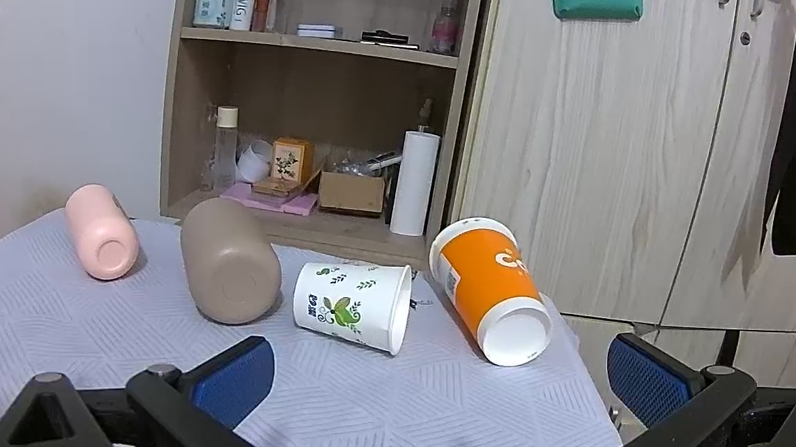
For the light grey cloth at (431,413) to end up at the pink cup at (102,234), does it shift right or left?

left

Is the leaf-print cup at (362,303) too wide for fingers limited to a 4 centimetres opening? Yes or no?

yes

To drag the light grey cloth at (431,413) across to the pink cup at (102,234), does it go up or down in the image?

up

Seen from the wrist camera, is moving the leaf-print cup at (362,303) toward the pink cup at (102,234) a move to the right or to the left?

left

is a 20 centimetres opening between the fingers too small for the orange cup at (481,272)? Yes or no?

no

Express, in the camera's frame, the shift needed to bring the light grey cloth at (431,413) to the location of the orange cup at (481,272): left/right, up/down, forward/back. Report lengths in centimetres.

right 4.1 centimetres, then up 8.7 centimetres, then forward 10.4 centimetres

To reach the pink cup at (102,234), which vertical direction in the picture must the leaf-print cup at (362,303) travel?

up

